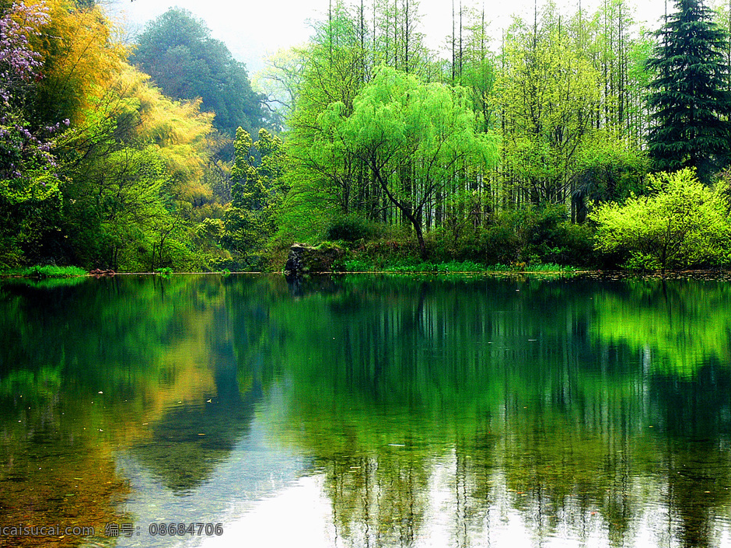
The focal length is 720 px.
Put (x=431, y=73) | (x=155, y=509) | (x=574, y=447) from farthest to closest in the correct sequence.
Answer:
(x=431, y=73)
(x=574, y=447)
(x=155, y=509)

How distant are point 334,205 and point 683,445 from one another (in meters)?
29.4

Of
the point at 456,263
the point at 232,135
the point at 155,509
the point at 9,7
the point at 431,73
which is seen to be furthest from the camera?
the point at 232,135

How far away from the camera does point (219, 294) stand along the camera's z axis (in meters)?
17.8

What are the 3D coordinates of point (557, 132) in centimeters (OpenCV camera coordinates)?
(849, -627, 3174)

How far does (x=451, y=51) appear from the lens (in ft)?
122

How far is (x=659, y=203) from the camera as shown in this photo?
78.1 feet

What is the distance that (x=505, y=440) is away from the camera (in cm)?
430

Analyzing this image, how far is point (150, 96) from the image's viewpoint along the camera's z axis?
4099cm

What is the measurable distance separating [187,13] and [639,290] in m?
60.6

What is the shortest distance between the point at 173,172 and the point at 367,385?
125ft

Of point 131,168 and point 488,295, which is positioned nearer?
point 488,295

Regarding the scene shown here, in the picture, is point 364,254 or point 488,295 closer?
point 488,295

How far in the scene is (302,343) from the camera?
885 centimetres

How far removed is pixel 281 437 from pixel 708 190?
77.9 ft

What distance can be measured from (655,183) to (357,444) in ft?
76.1

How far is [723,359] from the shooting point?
7216 millimetres

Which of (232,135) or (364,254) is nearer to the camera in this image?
(364,254)

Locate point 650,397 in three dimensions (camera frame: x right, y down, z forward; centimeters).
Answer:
(219, 95, 550)

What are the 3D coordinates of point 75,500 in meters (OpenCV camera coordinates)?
(-1.35, 1.06, 3.40)

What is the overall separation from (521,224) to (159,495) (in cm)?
2629

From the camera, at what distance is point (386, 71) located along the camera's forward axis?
1172 inches

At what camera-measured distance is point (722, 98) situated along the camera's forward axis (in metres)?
29.6
